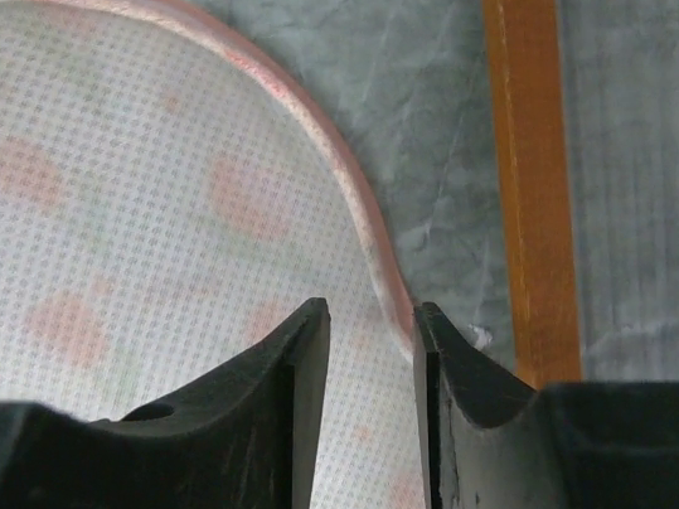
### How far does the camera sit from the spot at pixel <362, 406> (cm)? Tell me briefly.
Looks like 18.9 cm.

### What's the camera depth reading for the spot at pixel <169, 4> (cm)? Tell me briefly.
Approximately 15.8 cm.

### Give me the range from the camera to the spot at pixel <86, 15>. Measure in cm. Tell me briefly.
The camera is 15.5 cm from the spot at pixel <86, 15>.

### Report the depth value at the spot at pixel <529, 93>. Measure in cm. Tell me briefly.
About 15.2 cm.

